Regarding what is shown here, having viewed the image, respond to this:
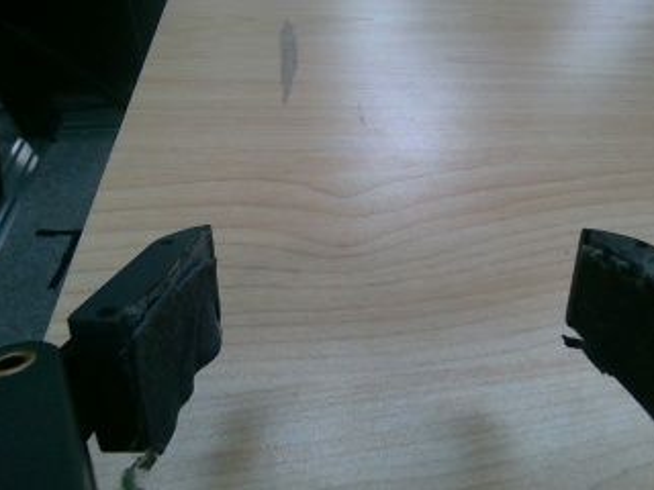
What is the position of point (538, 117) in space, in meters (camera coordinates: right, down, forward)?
(0.101, -0.061, 0.206)

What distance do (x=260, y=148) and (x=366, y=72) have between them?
0.267 feet

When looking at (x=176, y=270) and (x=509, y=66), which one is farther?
(x=509, y=66)

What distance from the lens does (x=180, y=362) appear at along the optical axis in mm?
80

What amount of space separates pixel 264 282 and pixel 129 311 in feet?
0.248

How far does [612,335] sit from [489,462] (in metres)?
0.047

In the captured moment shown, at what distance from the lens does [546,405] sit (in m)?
0.116

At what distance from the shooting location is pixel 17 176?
121.0 centimetres

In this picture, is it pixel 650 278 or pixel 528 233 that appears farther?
pixel 528 233

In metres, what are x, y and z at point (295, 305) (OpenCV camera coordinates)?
(-0.009, 0.018, 0.136)

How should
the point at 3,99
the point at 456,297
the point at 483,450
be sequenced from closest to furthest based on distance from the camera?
the point at 483,450 < the point at 456,297 < the point at 3,99

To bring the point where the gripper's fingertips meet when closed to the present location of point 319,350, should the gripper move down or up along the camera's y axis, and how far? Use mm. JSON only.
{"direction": "down", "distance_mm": 22}

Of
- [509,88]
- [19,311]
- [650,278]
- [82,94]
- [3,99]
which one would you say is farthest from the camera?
[82,94]

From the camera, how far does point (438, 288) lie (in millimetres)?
141

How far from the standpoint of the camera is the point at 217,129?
0.194 m

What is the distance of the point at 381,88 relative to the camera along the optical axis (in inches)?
8.61

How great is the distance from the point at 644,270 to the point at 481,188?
0.103 meters

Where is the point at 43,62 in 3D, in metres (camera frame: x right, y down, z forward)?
(-0.712, -0.462, 1.149)

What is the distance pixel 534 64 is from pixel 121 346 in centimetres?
25.7

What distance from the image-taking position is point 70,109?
4.272 ft

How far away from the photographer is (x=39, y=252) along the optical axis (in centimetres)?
104.5

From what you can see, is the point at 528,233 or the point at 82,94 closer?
the point at 528,233

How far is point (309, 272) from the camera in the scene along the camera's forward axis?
14.4 cm

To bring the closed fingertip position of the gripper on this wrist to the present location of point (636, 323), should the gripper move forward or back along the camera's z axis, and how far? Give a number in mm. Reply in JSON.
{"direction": "back", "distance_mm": 38}

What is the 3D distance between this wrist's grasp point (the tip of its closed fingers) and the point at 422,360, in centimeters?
3.0

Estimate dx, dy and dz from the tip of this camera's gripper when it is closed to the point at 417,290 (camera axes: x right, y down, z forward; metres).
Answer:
(0.014, 0.007, 0.027)

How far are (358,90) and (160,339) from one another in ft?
0.578
